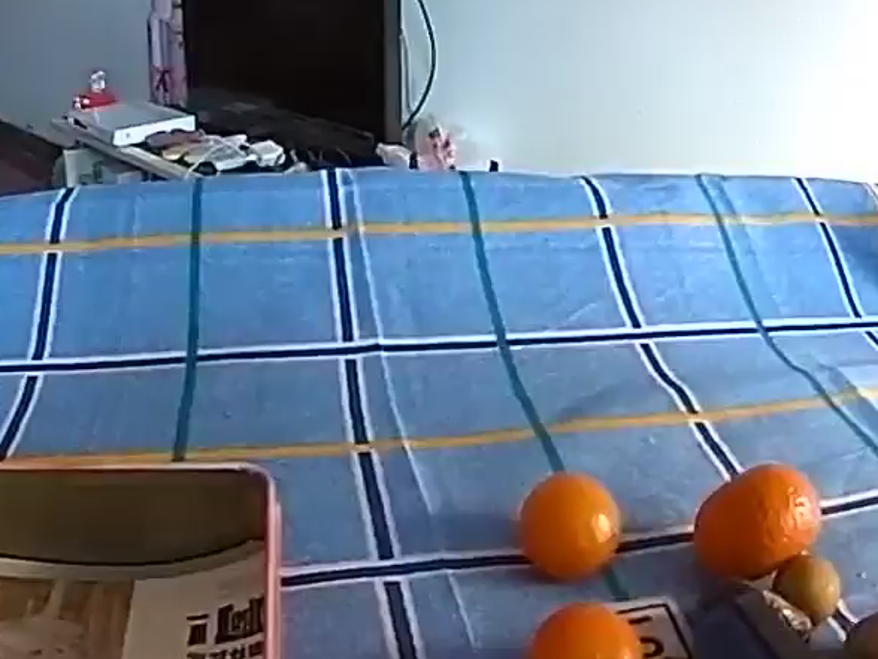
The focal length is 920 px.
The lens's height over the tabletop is 0.21 metres.
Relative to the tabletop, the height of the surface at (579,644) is 0.03 metres.
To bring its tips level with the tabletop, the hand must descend 0.12 metres.
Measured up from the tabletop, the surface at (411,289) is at 0.02 metres.
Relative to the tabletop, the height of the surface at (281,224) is 0.04 metres.
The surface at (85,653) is 0.00 metres above the tabletop.
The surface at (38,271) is 0.03 metres above the tabletop.
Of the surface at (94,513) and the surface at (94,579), the surface at (94,513) is higher.
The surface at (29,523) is 0.02 metres above the tabletop.
